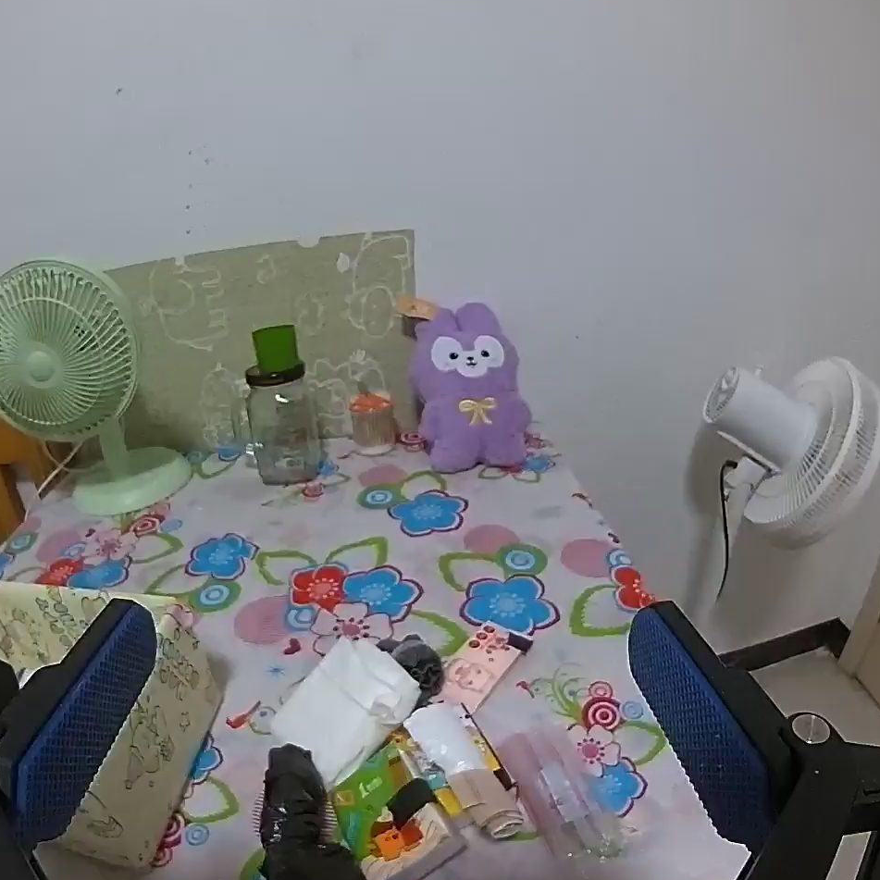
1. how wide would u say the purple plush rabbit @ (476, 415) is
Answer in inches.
Approx. 4.8 inches.
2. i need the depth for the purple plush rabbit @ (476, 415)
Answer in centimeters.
Approx. 66.6 centimeters.
